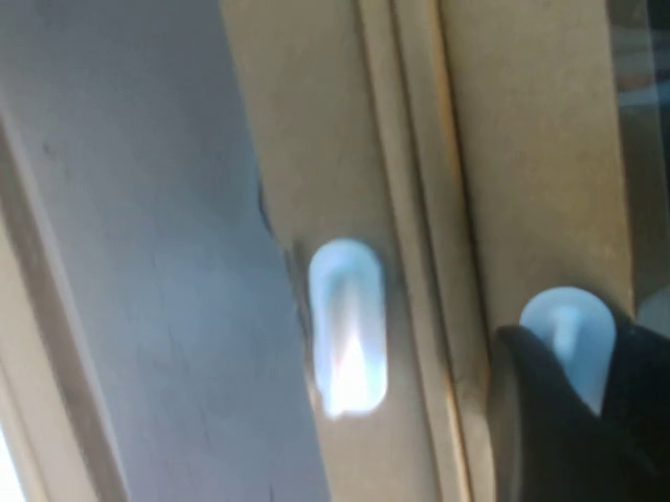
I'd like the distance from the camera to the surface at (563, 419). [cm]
Roughly 7.9 cm from the viewpoint.
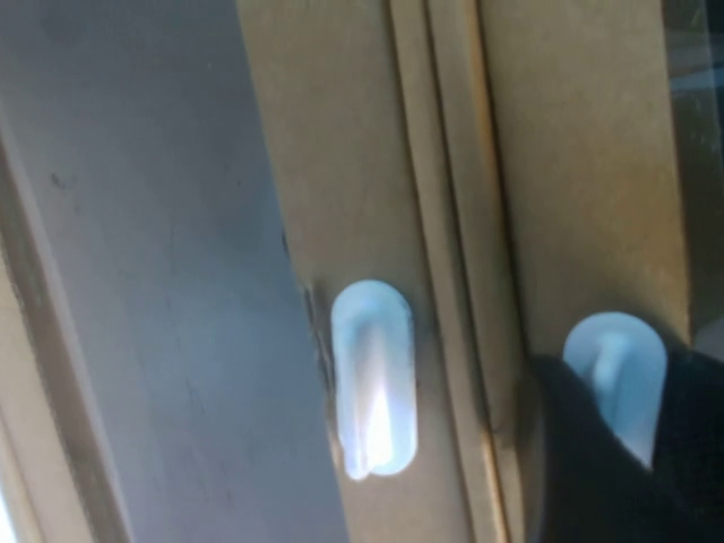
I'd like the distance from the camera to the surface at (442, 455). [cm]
Roughly 12.2 cm from the viewpoint.
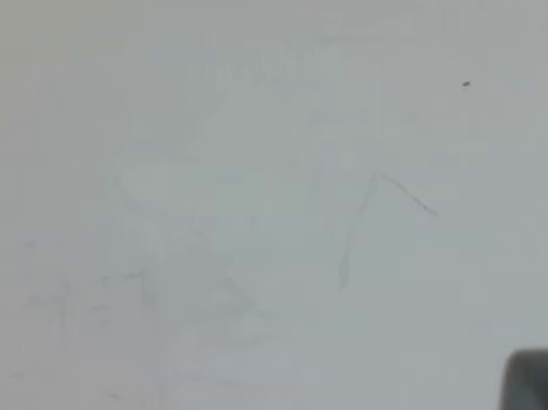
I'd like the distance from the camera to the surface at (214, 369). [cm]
Roughly 27.4 cm from the viewpoint.
